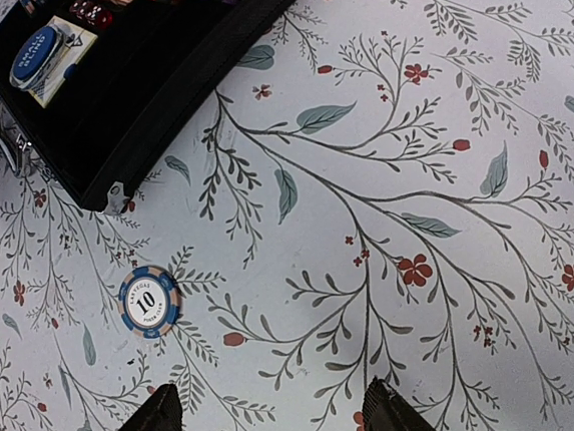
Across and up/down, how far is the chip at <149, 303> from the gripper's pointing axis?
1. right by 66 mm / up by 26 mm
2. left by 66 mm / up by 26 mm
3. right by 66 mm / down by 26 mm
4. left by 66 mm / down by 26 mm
4
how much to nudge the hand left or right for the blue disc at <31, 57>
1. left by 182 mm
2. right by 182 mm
1
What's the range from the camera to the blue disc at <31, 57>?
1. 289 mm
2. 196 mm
2
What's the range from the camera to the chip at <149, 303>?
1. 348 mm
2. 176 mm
2
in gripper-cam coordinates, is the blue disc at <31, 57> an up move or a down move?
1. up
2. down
1
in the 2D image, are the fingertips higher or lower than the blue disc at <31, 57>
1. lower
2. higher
1
